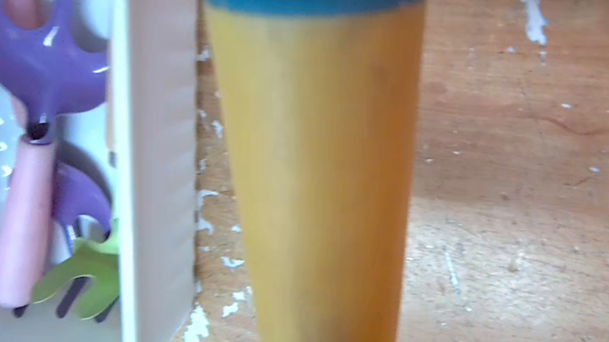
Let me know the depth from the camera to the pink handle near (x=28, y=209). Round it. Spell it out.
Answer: twenty-six centimetres
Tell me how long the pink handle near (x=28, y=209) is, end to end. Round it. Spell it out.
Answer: ten centimetres
